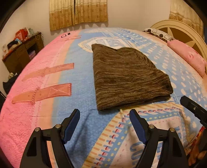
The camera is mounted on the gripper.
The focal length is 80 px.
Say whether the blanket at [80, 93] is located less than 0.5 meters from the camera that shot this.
yep

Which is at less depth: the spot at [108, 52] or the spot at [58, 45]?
spot at [108, 52]

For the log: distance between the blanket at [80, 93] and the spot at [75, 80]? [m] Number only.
0.052

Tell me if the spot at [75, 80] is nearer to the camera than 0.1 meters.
nope

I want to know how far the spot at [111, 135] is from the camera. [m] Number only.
0.131

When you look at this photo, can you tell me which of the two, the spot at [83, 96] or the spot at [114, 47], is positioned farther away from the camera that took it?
spot at [114, 47]

